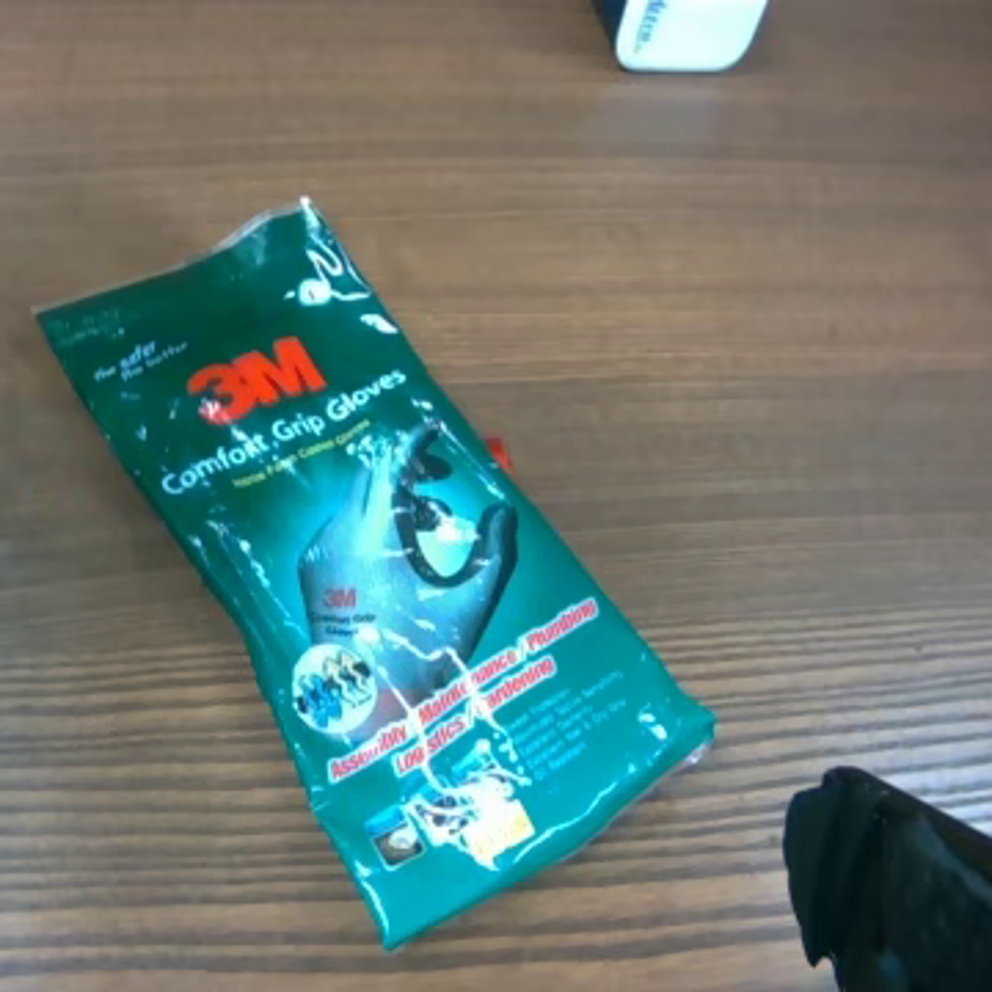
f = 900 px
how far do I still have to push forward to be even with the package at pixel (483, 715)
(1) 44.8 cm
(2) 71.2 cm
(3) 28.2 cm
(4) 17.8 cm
(4)
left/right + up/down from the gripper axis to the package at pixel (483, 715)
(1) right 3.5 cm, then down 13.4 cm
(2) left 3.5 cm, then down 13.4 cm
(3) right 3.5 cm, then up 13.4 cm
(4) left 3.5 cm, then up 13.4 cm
(1)
